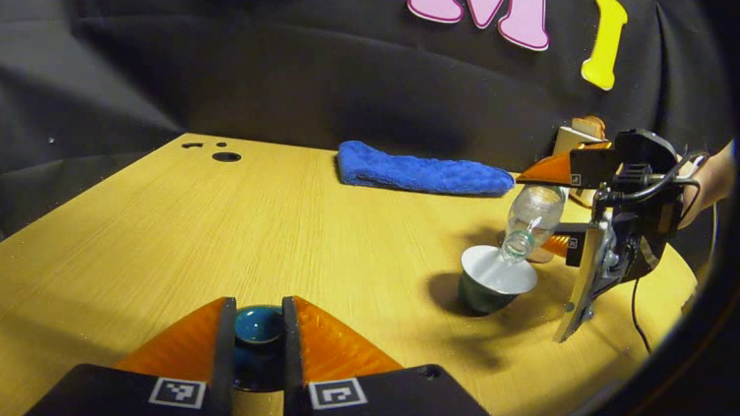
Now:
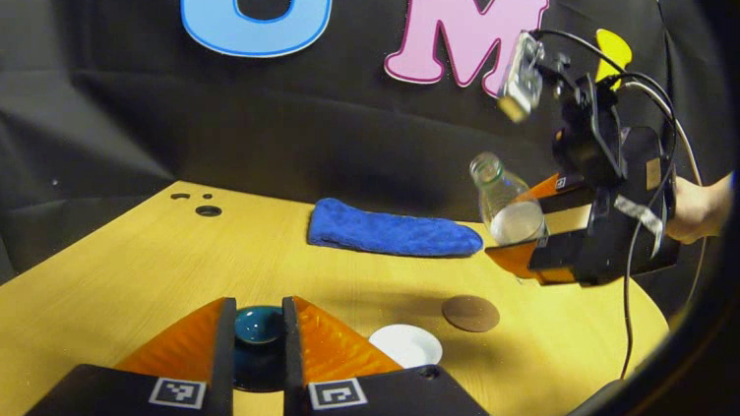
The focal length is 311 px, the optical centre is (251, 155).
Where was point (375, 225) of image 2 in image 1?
[404, 166]
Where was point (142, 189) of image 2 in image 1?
[147, 143]
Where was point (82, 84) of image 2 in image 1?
[83, 33]
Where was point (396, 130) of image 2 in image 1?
[419, 70]
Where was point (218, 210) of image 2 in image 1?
[237, 156]
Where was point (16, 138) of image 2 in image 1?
[9, 93]
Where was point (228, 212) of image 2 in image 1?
[248, 157]
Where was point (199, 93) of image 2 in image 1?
[214, 34]
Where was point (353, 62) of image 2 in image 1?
[376, 1]
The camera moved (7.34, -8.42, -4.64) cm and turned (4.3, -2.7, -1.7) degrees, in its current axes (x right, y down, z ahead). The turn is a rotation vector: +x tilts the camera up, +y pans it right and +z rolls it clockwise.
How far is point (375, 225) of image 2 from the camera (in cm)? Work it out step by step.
Same point in image 1: (404, 166)
Lens distortion: too large to triangulate
Estimated depth ≈ 58.9 cm
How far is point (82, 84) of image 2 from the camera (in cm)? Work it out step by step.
Same point in image 1: (83, 33)
Lens distortion: too large to triangulate
Estimated depth ≈ 67.0 cm
